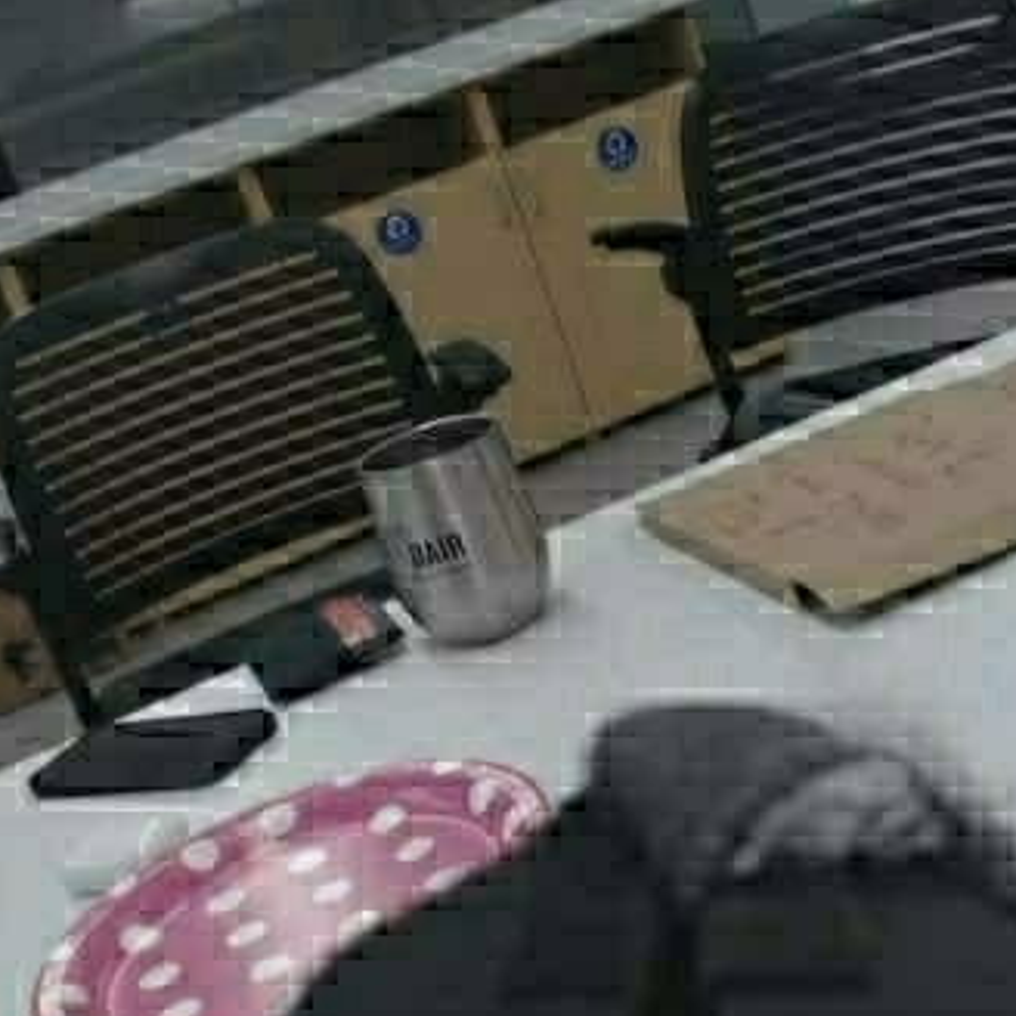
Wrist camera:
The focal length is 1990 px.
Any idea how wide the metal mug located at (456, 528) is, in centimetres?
Roughly 7.7 centimetres.
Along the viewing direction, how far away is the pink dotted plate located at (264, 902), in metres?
I'd estimate 0.795 metres.
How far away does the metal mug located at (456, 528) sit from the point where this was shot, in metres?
Roughly 0.949 metres from the viewpoint.
